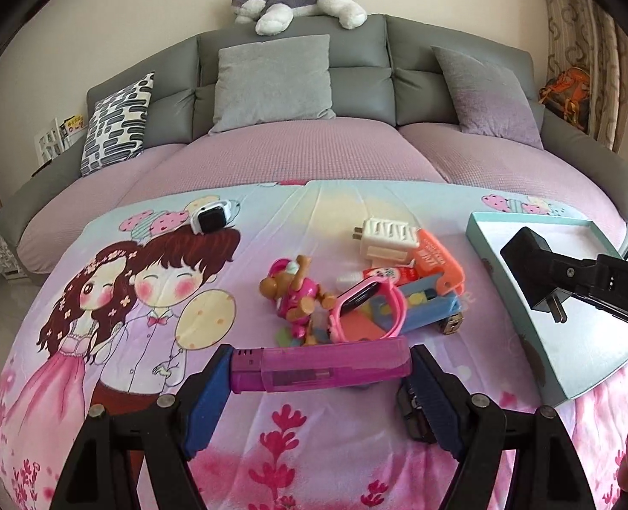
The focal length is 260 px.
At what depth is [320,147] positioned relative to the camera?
1.740ft

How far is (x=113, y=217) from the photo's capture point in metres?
0.392

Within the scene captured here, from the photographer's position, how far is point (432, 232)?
11.31 inches

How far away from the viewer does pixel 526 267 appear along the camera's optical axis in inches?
4.99

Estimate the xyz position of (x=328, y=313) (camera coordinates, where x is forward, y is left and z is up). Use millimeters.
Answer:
(184, -10, -42)

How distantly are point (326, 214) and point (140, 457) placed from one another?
12.55 inches

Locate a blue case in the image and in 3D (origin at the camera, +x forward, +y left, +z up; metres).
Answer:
(428, 312), at (0.180, -0.086, -0.042)

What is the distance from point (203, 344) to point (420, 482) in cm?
19.7

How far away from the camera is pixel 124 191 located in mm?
561

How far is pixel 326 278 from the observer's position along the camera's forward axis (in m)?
0.244

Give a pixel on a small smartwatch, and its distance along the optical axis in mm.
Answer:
(212, 218), 311 mm

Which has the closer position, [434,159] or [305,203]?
[305,203]

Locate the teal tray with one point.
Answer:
(509, 279)

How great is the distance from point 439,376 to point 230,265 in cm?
23.0

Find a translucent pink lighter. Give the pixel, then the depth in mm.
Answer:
(319, 364), 102 mm

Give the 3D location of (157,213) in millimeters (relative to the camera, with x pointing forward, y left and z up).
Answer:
(369, 255, 73)

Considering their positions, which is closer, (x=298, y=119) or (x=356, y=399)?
(x=356, y=399)

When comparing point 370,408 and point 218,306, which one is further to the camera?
point 218,306

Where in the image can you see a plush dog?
[296,2]

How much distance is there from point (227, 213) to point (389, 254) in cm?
21.4

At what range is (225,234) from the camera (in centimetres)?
30.7

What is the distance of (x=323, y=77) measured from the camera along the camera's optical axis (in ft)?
2.365

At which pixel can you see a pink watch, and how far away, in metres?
(366, 307), 0.204 metres
